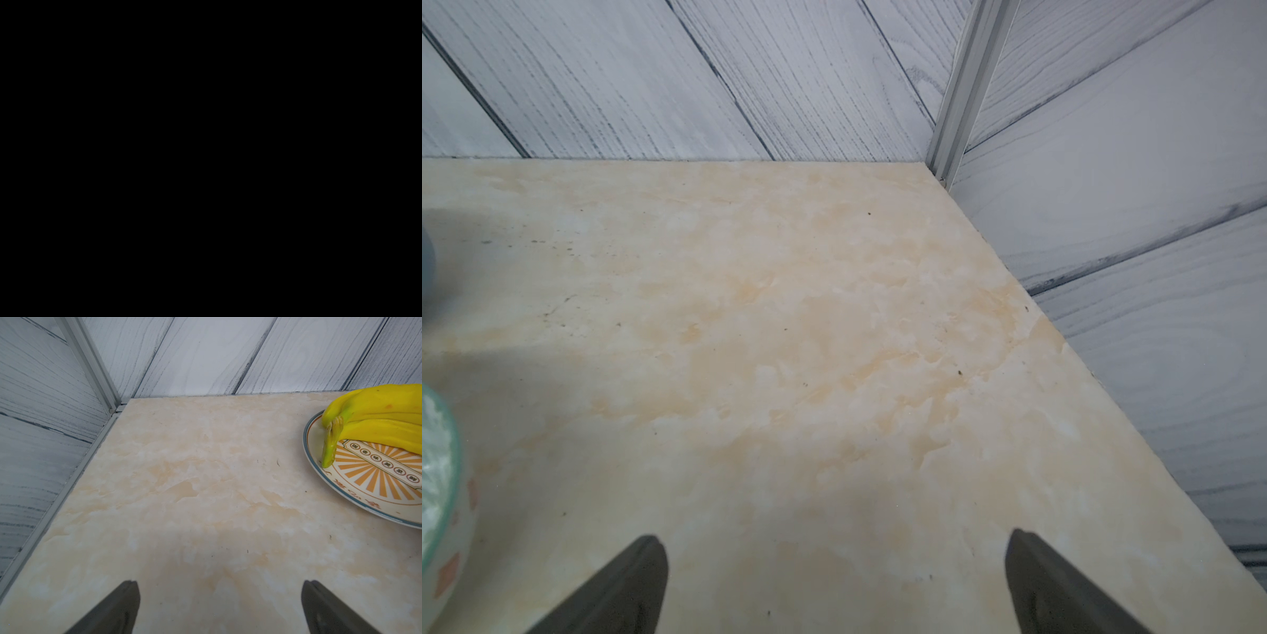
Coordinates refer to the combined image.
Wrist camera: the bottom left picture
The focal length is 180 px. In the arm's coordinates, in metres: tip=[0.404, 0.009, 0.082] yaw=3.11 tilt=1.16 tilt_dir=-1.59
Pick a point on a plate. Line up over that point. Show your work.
Plate: pixel (366, 492)
Where the gripper would land: (217, 604)
Gap right in the picture ≈ 0.171 m
Gap up in the picture ≈ 0.096 m
Picture right, in the arm's axes = (cos(yaw), sin(yaw)) = (cos(3.11), sin(3.11)) = (-1.000, 0.032)
Picture up, in the arm's axes = (-sin(yaw), cos(yaw)) = (-0.032, -1.000)
Move = gap right × picture right + gap up × picture up = 0.171 × (-1.000, 0.032) + 0.096 × (-0.032, -1.000) = (-0.174, -0.091) m
Target = tip + move = (0.404, 0.009) + (-0.174, -0.091) = (0.230, -0.082) m
Distance to move = √((-0.174)² + (-0.091)²) = 0.196 m
Already lined up (within 0.02 m)? 0.196 ≥ 0.02, so no
